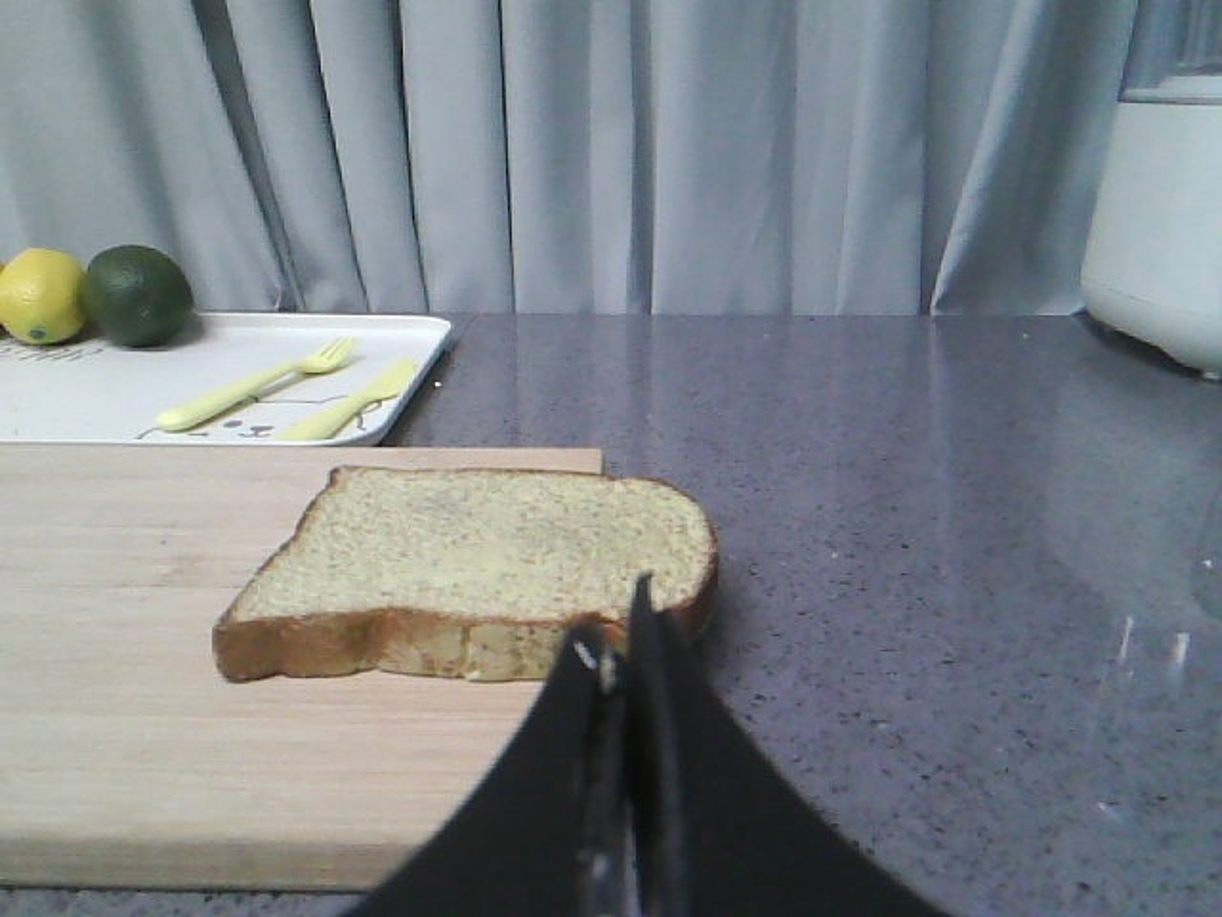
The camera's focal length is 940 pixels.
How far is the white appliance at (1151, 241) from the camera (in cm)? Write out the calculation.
Physical size ≈ 14.8 cm
Edges: (1151, 104), (1151, 344)
Apparent size = 344 − 104 = 240 px
Depth = focal length × physical size / apparent size = 940 × 14.8 / 240 = 58.0 cm
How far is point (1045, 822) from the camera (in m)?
0.239
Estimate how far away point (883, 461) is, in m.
0.472
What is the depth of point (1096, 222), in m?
0.663
